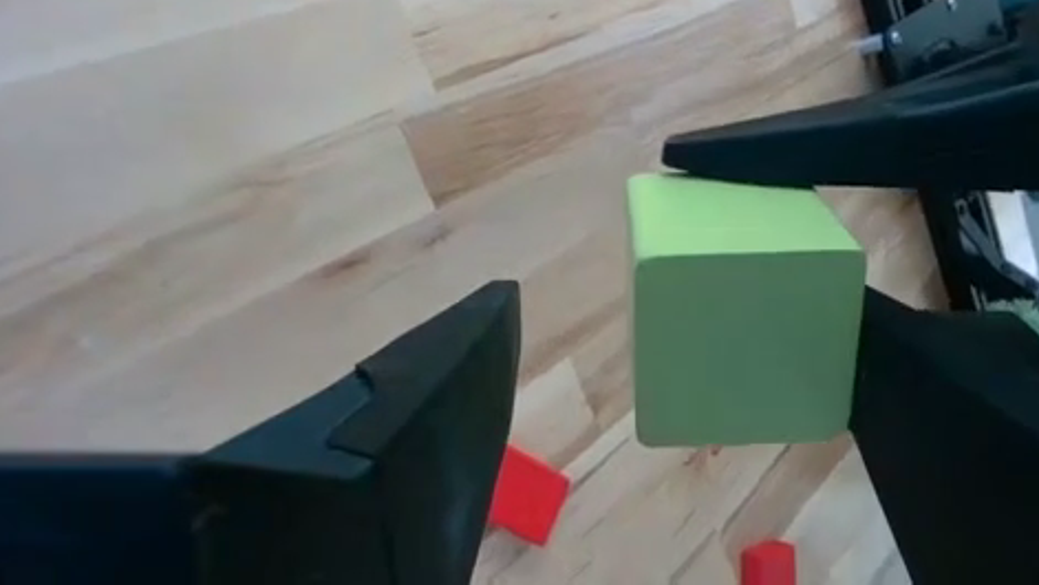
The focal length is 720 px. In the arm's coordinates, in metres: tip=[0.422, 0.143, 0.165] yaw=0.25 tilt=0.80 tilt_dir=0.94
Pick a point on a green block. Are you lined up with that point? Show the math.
Green block: at (744, 314)
Spot straight below the gripper: (688, 319)
Gap right in the picture ≈ -0.004 m
Gap up in the picture ≈ 0.001 m
Picture right, in the arm's axes = (cos(yaw), sin(yaw)) = (cos(0.25), sin(0.25)) = (0.969, 0.247)
Picture up, in the arm's axes = (-sin(yaw), cos(yaw)) = (-0.247, 0.969)
Move = gap right × picture right + gap up × picture up = -0.004 × (0.969, 0.247) + 0.001 × (-0.247, 0.969) = (-0.004, 0.000) m
Goal = tip + move = (0.422, 0.143) + (-0.004, 0.000) = (0.418, 0.143) m
Distance to move = √((-0.004)² + 0.000²) = 0.004 m
Lined up (within 0.02 m)? 0.004 < 0.02, so yes
